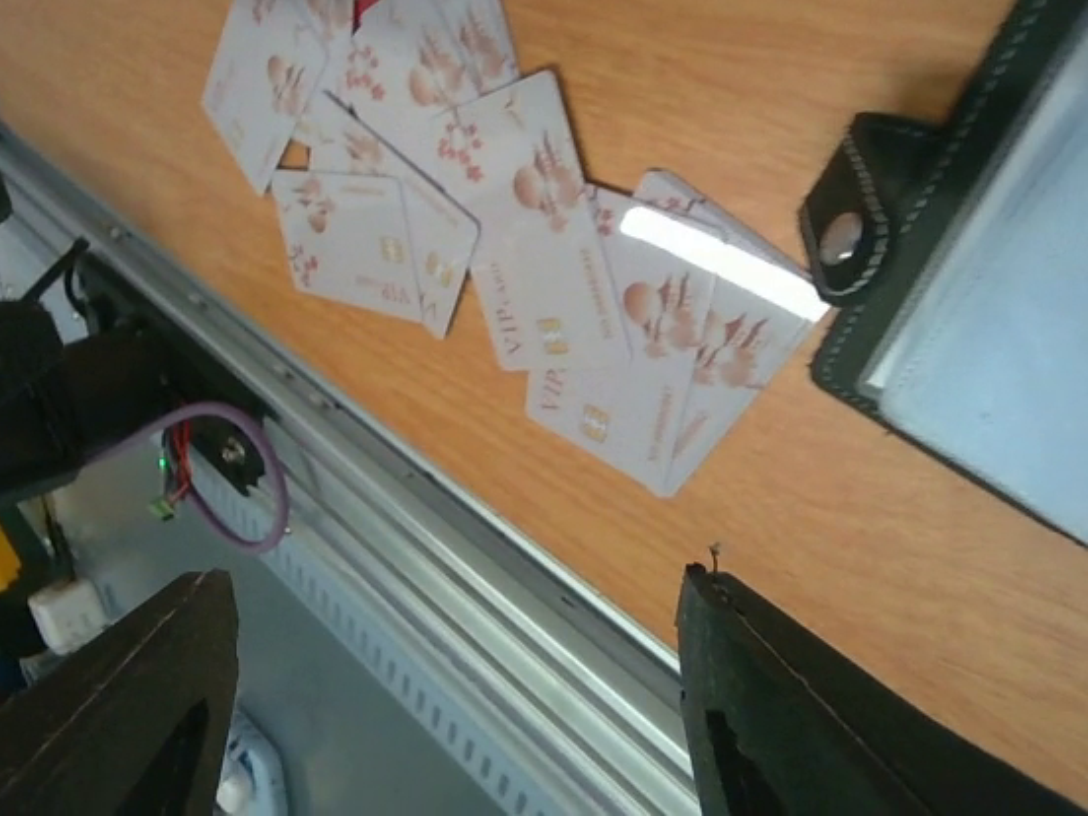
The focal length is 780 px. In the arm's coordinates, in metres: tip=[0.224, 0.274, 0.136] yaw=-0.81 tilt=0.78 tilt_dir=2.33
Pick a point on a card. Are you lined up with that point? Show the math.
Card: at (345, 233)
Where the gripper would land if it went straight down: (843, 320)
Gap right in the image ≈ -0.183 m
Gap up in the image ≈ -0.022 m, ignoring height (the point only appears above the landing spot because of the viewpoint)
Image right, in the arm's axes = (cos(yaw), sin(yaw)) = (cos(-0.81), sin(-0.81)) = (0.689, -0.724)
Image up, in the arm's axes = (-sin(yaw), cos(yaw)) = (0.724, 0.689)
Move = gap right × image right + gap up × image up = -0.183 × (0.689, -0.724) + (-0.022) × (0.724, 0.689) = (-0.142, 0.117) m
New position = tip + move = (0.224, 0.274) + (-0.142, 0.117) = (0.082, 0.391) m
Distance to move = √((-0.142)² + 0.117²) = 0.184 m
Lined up (within 0.02 m)? 0.184 ≥ 0.02, so no
